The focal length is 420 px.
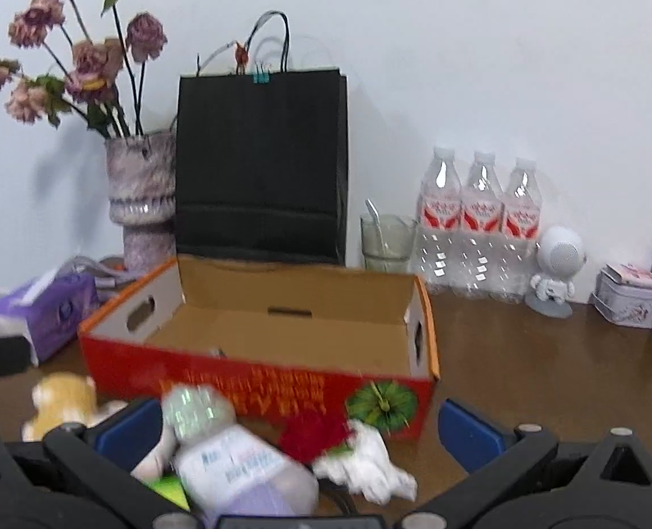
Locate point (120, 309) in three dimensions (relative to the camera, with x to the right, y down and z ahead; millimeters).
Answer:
(-222, 46, 418)

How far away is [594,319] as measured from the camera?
57.8cm

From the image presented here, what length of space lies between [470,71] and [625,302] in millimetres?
430

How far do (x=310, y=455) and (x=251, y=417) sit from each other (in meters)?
0.09

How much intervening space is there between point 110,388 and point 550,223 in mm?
658

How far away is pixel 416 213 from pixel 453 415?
1.819 ft

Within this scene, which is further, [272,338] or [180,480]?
[272,338]

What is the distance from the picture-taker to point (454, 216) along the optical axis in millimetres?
597

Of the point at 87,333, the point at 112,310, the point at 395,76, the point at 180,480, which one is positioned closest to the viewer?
the point at 180,480

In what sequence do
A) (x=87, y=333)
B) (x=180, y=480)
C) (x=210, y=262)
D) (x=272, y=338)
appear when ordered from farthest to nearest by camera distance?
1. (x=210, y=262)
2. (x=272, y=338)
3. (x=87, y=333)
4. (x=180, y=480)

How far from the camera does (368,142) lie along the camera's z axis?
2.106 feet

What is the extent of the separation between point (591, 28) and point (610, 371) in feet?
1.70

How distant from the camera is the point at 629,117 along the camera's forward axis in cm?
52.6

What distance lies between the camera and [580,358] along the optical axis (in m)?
0.47

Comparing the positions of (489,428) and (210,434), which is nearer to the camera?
(489,428)

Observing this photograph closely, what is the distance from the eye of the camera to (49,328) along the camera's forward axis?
1.359 feet

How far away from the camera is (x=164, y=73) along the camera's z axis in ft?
2.18

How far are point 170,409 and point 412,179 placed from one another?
500 mm

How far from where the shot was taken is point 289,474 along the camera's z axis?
0.25 m

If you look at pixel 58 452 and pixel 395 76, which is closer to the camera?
pixel 58 452

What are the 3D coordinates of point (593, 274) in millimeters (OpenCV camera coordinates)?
(462, 7, 623)

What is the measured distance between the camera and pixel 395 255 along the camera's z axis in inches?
24.58

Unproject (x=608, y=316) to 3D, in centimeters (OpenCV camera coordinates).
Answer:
(46.2, 7.4, 57.3)
